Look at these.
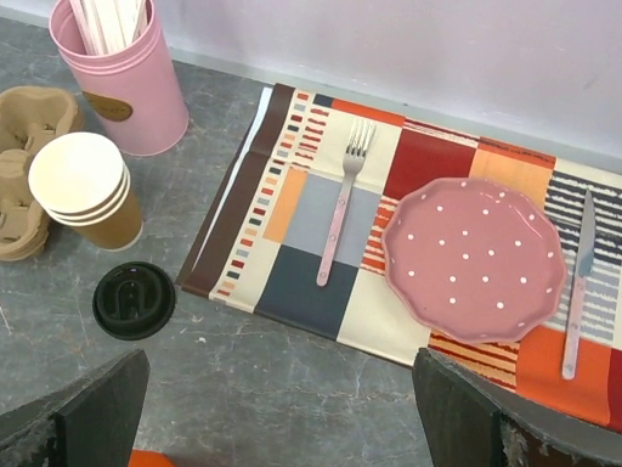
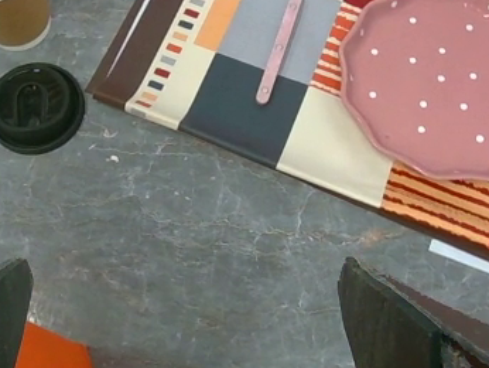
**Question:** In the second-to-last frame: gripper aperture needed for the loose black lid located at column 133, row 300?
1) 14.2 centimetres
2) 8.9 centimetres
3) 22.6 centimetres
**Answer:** 2

